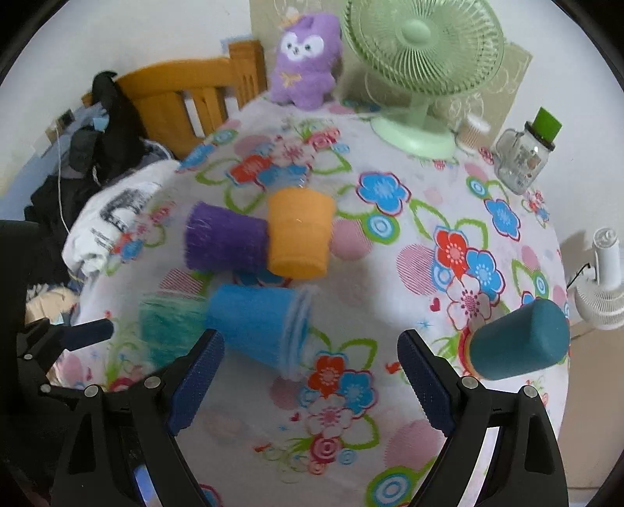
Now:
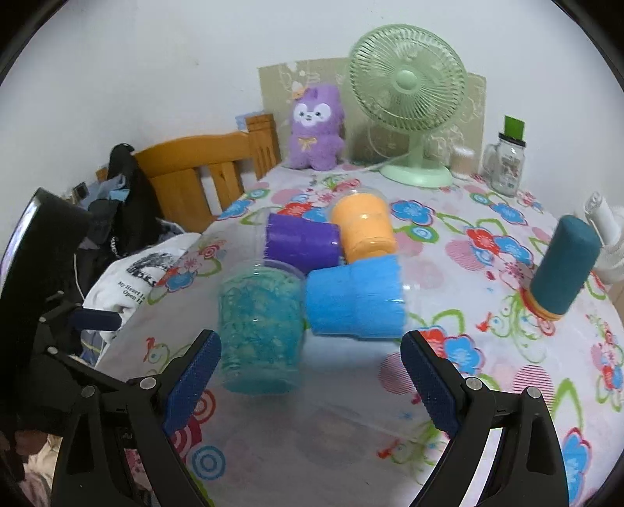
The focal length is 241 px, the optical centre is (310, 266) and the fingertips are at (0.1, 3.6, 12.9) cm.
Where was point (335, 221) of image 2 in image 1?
[269, 213]
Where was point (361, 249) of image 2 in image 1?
[280, 263]
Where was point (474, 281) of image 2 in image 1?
[412, 308]
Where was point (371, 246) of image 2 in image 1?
[290, 261]
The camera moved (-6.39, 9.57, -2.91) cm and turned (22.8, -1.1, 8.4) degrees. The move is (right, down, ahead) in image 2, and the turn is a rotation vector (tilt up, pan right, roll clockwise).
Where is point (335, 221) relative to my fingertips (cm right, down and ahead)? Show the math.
In image 1: (269, 213)
Lens distortion: small
With the camera's turn undone = (269, 213) rotated by (-22.8, 1.1, -8.4) degrees = (274, 316)
Disparity in y = 316 − 221 = 95 px
Pixels from centre = 316 − 266 = 50 px
Depth = (focal length × move down − pixels from centre × move ahead) ÷ disparity = (241 × 9.57 − 50 × (-2.91)) ÷ 95 = (2306.37 − (-145.5)) ÷ 95 = 2451.87 ÷ 95 = 25.8 cm
Right of the camera ≈ 2.7 cm
Down from the camera ≈ -5.0 cm
Offset = (right, down, depth) − fingertips = (2.7, -5.0, 25.8) − (0.1, 3.6, 12.9) = (2.6, -8.6, 12.9) cm
If I closed now, would that point be between the fingertips? no
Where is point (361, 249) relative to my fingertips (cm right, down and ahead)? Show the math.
In image 1: (280, 263)
Lens distortion: small
With the camera's turn undone = (280, 263) rotated by (-22.8, 1.1, -8.4) degrees = (290, 368)
Disparity in y = 368 − 249 = 119 px
Pixels from centre = 368 − 266 = 102 px
Depth = (focal length × move down − pixels from centre × move ahead) ÷ disparity = (241 × 9.57 − 102 × (-2.91)) ÷ 119 = (2306.37 − (-296.82)) ÷ 119 = 2603.19 ÷ 119 = 21.9 cm
Right of the camera = (x − centre x) × depth ÷ focal length = (361 − 310) × 21.9 ÷ 241 = 4.6 cm
Down from the camera = (y − centre y) × depth ÷ focal length = (249 − 266) × 21.9 ÷ 241 = -1.5 cm
Offset = (right, down, depth) − fingertips = (4.6, -1.5, 21.9) − (0.1, 3.6, 12.9) = (4.5, -5.1, 9.0) cm
If I closed now, would that point be between the fingertips? no
